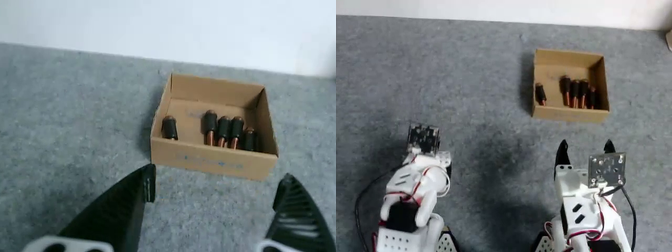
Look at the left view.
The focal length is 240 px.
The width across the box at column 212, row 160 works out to 16 centimeters.
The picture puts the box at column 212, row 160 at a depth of 30 centimeters.
